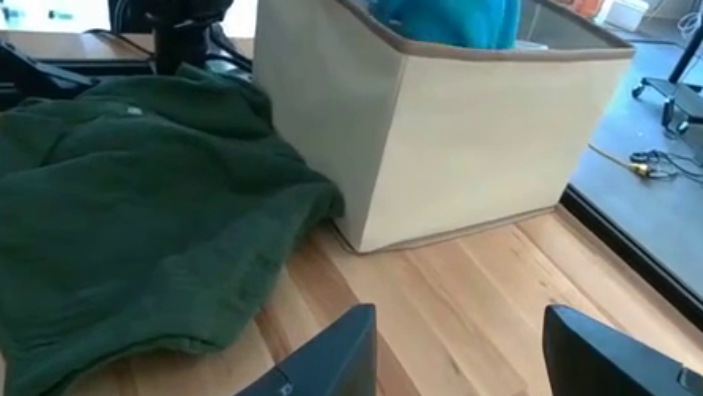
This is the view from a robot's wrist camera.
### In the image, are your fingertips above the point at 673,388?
Yes.

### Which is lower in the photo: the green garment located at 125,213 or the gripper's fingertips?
The gripper's fingertips.

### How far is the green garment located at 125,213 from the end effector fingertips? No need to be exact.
About 0.40 metres.

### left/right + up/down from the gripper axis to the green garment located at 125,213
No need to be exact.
Left 0.25 metres, then down 0.07 metres.

